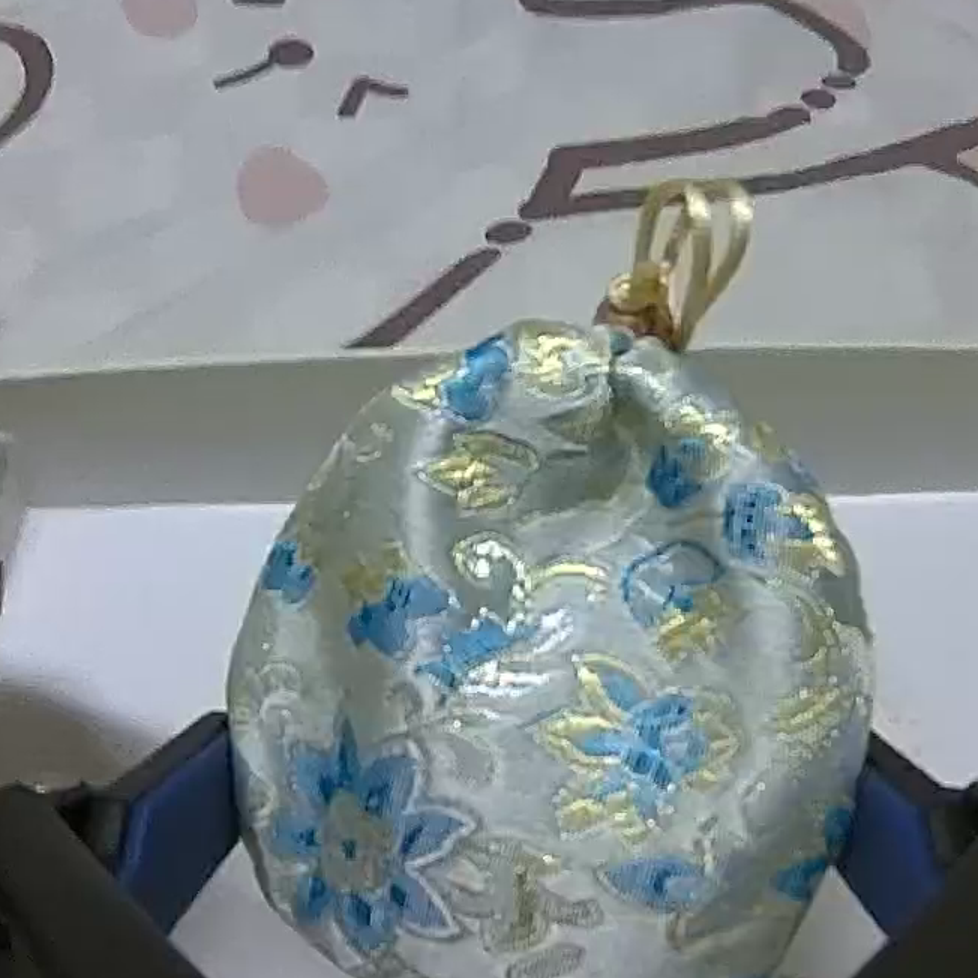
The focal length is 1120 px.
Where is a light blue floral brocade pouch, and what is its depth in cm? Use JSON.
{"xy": [551, 669], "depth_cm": 11.8}
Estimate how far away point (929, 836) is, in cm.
10.0
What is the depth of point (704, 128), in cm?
35.5
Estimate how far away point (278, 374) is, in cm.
24.1
